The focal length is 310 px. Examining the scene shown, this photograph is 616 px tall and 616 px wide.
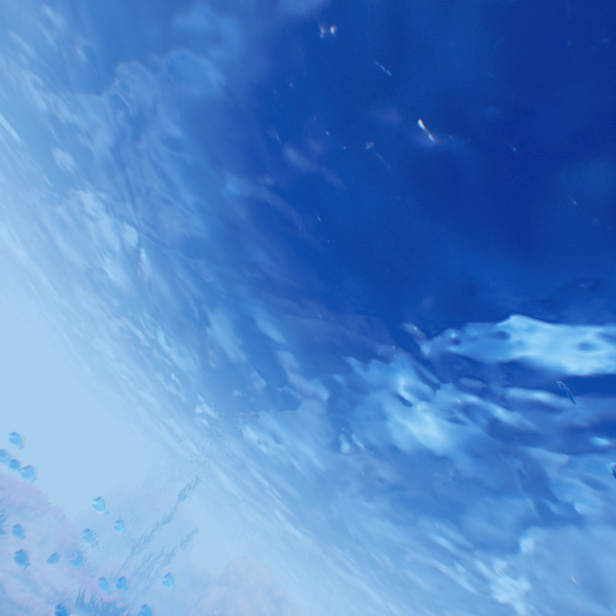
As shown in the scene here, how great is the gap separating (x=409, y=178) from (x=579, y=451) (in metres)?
8.29

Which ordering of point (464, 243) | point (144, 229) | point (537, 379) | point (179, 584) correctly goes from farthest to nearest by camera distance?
1. point (179, 584)
2. point (144, 229)
3. point (537, 379)
4. point (464, 243)

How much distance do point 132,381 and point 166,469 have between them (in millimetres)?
29983

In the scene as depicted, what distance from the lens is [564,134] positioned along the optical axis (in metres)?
5.12

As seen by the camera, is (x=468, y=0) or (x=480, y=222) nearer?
(x=468, y=0)

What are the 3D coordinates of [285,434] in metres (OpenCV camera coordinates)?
(-1.31, 7.32, 17.81)

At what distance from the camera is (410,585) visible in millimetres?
19406

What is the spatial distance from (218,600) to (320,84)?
32441mm

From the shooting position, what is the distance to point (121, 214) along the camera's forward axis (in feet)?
48.6

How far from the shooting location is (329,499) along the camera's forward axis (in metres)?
19.2

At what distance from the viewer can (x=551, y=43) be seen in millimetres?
4695

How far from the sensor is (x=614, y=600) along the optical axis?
10.2 meters

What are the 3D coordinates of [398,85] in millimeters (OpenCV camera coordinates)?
(1780, -4360, 6027)

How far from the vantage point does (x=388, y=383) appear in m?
10.7

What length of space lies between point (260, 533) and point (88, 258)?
36101 mm

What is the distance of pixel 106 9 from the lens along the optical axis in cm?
895

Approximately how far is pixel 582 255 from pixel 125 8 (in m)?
12.9

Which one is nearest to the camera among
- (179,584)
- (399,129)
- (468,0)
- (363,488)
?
(468,0)

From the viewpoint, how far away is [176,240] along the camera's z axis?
13.3 m

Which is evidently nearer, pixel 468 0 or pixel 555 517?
pixel 468 0

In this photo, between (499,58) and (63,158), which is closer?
(499,58)

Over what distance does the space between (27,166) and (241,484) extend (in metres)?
29.7

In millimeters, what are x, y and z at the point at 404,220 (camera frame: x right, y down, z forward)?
(2317, -2087, 7379)
